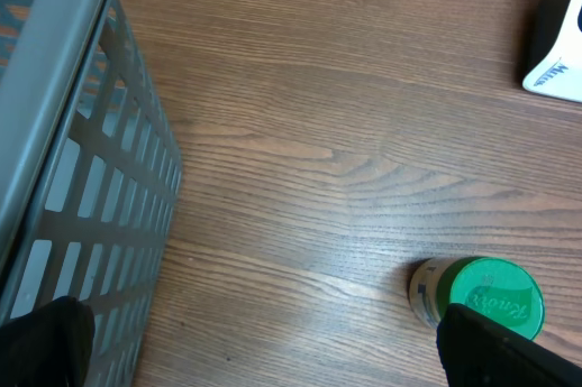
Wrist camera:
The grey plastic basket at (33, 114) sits 0.076m from the gripper's fingertips.
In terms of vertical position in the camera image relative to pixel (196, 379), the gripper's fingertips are further up.
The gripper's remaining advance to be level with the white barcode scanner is 0.277m.
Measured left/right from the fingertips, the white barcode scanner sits 0.287m right.
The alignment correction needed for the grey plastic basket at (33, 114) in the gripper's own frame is 0.055m left and 0.050m up.
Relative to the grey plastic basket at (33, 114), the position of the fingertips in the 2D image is lower.
